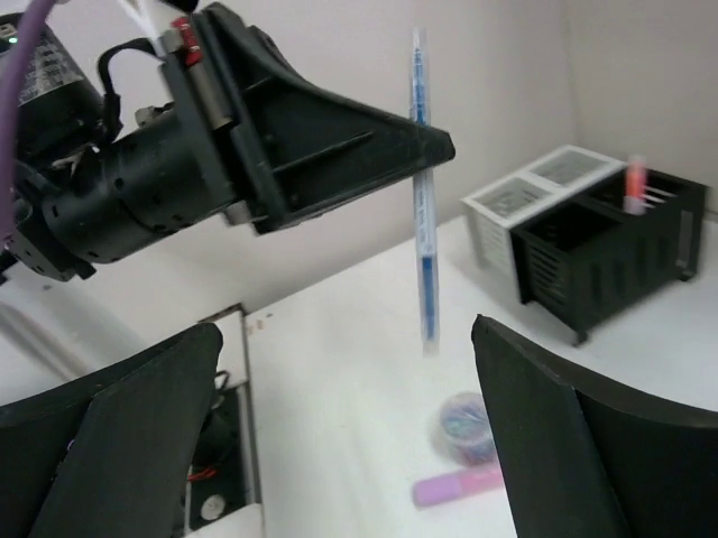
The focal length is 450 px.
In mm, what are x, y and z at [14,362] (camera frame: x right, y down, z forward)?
(-642, 168, 810)

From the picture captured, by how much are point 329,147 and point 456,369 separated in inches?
16.80

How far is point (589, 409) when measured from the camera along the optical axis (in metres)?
0.075

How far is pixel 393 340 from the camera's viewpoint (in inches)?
25.26

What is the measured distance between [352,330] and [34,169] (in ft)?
1.680

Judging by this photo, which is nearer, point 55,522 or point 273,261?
point 55,522

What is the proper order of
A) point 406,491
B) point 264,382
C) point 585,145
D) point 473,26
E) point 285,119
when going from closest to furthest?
1. point 285,119
2. point 406,491
3. point 264,382
4. point 473,26
5. point 585,145

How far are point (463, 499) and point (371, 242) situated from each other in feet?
1.703

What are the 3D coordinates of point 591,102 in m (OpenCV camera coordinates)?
(0.416, -0.306, 0.791)

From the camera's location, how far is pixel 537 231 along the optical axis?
21.30 inches

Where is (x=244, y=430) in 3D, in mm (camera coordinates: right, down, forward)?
(-158, 215, 597)

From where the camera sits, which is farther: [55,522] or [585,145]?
[585,145]

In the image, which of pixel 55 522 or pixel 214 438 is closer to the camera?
pixel 55 522

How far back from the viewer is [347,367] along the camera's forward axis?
632 millimetres

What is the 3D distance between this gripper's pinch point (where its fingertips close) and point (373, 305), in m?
0.572

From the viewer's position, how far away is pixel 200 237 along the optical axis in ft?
2.542

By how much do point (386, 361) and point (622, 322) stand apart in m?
0.299

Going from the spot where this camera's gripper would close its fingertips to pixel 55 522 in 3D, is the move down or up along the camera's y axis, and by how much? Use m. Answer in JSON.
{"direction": "down", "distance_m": 0.021}

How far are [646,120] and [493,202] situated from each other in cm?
30.3

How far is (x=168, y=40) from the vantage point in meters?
0.188

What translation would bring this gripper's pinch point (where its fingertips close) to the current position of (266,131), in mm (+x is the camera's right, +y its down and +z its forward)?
(-38, -83, 52)

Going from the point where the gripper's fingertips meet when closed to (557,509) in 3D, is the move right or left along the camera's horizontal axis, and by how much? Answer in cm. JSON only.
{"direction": "right", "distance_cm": 4.4}

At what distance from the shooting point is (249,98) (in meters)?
0.197

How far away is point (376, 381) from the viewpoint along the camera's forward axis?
1.940ft

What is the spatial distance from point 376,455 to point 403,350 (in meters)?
0.157

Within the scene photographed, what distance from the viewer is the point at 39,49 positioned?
20.1cm

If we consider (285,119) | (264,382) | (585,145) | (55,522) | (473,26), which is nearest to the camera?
(55,522)
